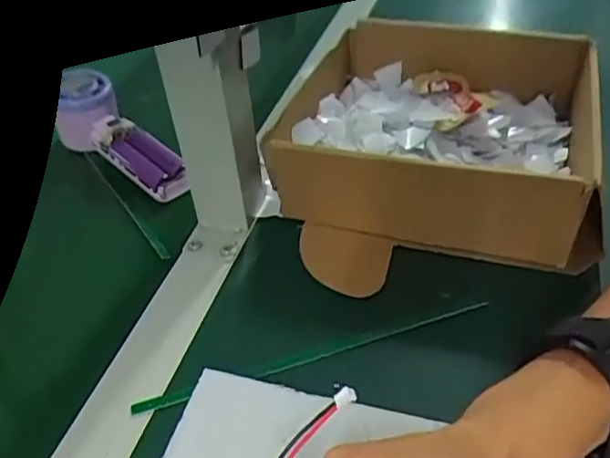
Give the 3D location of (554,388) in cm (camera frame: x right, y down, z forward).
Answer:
(11.1, 7.1, 25.7)

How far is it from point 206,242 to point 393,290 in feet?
0.460

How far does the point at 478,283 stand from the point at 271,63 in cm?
60.9

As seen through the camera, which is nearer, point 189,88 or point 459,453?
point 459,453

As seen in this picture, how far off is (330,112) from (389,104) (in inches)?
2.07

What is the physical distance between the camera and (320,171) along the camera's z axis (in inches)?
15.02

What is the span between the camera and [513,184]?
34.4 centimetres

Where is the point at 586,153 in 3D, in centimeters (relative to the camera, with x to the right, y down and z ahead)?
(21.9, -5.9, 45.0)

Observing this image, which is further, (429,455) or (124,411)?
(124,411)

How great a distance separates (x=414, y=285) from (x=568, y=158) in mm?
169

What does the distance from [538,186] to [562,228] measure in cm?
3.4

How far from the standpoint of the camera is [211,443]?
0.292 meters

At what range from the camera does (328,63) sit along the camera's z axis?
0.489 meters

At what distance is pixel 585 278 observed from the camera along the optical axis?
0.364 meters

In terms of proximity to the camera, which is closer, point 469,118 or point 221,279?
point 221,279

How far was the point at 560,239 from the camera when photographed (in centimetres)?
35.7

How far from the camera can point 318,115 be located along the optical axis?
474mm

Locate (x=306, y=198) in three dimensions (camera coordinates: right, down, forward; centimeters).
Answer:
(0.1, -2.1, 40.4)

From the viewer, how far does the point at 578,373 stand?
259 millimetres

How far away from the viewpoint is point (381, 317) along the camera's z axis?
358 millimetres

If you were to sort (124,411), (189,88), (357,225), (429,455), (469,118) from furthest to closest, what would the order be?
(469,118)
(357,225)
(189,88)
(124,411)
(429,455)

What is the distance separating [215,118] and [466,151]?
19.3cm

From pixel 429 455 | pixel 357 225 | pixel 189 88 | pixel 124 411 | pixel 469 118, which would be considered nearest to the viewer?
pixel 429 455
